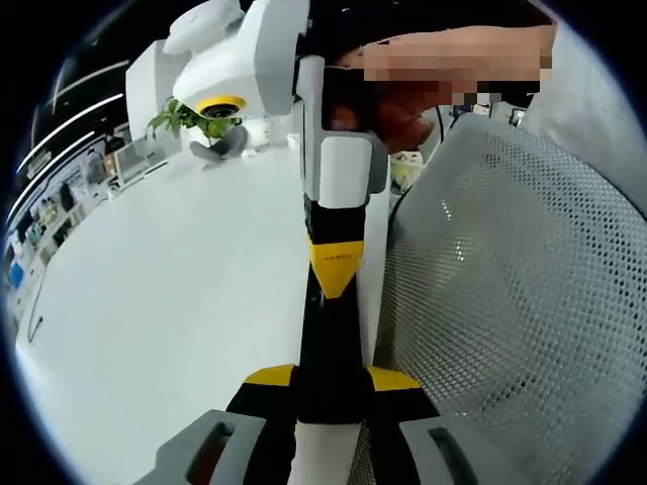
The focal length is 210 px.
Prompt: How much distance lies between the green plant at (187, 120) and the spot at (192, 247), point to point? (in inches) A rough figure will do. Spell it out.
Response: Nineteen inches

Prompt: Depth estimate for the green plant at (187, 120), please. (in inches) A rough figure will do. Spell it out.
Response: Sixteen inches

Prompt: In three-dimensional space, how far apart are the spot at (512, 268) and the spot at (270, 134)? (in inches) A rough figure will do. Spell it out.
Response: Twenty-five inches

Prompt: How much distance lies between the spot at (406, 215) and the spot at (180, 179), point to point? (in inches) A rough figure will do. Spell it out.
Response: Twenty-one inches

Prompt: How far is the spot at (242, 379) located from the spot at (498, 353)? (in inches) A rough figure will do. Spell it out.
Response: Six inches

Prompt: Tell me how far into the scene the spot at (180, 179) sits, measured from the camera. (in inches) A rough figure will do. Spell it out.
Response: Seventeen inches

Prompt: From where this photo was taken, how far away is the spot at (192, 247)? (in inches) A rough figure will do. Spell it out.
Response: Eight inches

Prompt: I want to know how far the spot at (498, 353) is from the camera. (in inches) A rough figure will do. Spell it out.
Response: Three inches

